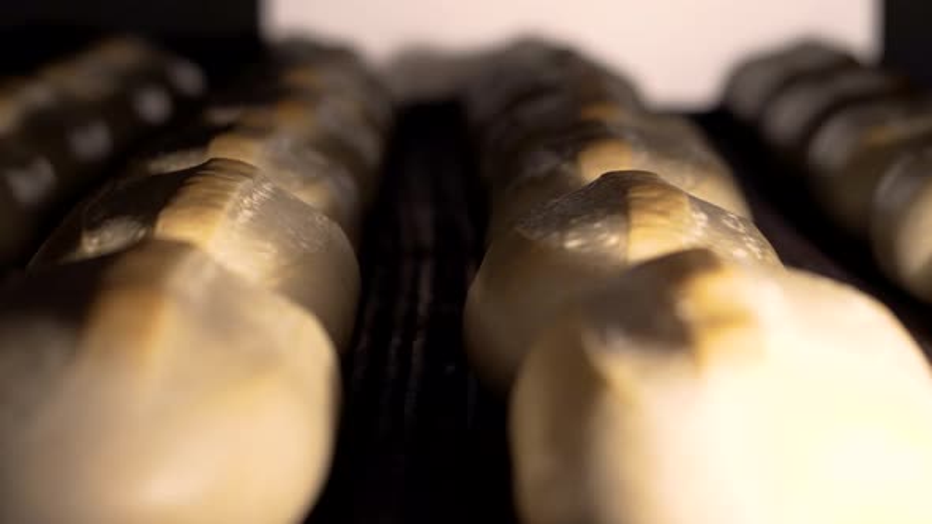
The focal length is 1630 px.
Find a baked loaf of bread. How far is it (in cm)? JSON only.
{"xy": [225, 232], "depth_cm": 60.6}
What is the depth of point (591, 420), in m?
0.52
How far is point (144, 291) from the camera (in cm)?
53.9
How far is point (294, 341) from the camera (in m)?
0.57
